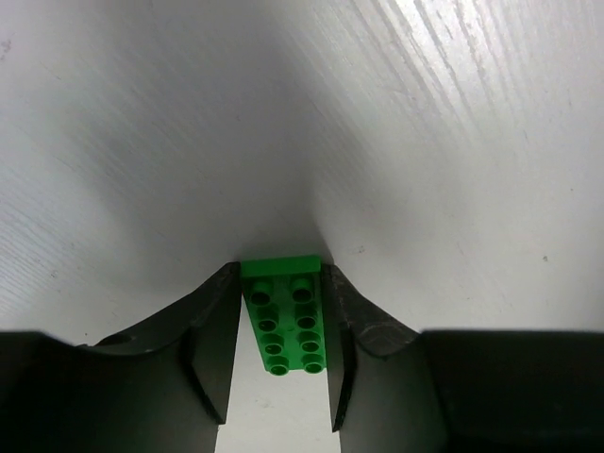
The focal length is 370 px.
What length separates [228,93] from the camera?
0.110 metres

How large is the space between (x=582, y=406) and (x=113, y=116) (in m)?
0.126

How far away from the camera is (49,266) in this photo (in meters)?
0.151

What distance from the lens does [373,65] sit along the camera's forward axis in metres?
0.105

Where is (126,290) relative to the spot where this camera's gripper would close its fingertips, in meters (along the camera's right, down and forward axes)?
(-0.067, 0.009, 0.009)

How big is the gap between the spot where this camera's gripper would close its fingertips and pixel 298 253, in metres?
0.011

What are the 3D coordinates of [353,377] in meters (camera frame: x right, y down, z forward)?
(0.011, 0.027, 0.069)

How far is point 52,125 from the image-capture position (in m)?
0.115

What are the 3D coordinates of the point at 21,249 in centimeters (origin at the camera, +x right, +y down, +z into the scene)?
(-10.9, 0.8, 14.6)

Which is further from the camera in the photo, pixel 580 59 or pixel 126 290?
pixel 126 290

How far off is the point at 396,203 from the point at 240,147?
58 mm

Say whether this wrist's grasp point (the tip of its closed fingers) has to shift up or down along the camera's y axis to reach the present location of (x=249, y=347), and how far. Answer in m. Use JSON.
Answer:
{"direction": "down", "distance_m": 0.041}

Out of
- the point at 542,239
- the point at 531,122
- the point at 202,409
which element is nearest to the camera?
the point at 202,409

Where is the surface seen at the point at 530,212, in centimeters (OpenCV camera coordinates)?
(8.6, -0.6, 13.5)

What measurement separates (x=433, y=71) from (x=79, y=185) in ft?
0.397

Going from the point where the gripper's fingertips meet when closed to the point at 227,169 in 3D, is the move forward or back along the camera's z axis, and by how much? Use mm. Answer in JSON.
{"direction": "back", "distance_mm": 25}

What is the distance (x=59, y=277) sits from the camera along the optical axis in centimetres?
15.5

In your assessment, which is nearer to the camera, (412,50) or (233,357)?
(412,50)

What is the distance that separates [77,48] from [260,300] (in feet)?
0.331

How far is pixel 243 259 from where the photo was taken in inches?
5.81

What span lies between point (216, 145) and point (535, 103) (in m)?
0.099

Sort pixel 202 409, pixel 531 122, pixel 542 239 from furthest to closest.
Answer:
pixel 542 239 → pixel 531 122 → pixel 202 409

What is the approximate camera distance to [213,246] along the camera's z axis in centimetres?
14.4

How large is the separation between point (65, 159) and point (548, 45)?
0.494 feet

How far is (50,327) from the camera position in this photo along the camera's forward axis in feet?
0.569

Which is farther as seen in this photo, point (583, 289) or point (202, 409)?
point (583, 289)

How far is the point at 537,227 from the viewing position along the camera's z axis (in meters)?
0.139
